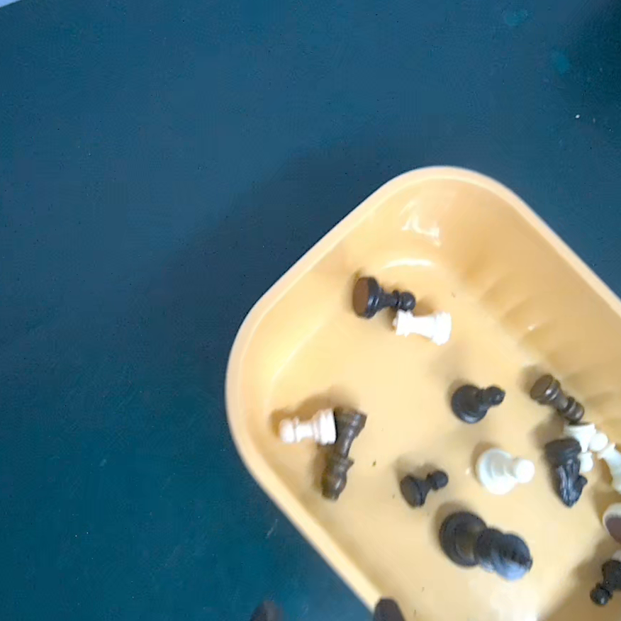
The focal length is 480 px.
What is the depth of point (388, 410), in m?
0.25
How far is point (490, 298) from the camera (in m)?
0.26
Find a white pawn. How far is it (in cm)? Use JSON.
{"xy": [503, 470], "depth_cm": 23.5}
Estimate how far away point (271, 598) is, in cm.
22.8
